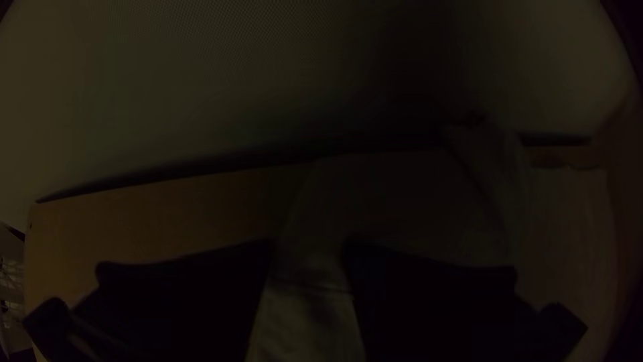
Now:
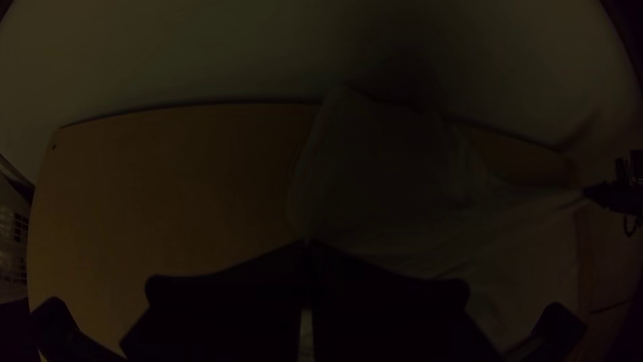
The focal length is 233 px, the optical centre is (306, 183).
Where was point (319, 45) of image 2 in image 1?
[282, 58]
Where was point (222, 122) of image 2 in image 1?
[169, 200]
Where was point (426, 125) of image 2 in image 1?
[471, 165]
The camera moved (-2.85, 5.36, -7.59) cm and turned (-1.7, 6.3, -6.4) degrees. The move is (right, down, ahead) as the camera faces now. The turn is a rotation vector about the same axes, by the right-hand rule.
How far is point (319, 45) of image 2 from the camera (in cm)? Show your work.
In image 1: (282, 58)
Lens distortion: too large to triangulate
Depth by eye ~ 18.1 cm
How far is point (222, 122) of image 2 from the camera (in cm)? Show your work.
In image 1: (169, 200)
Lens distortion: too large to triangulate
Depth by eye ~ 20.2 cm
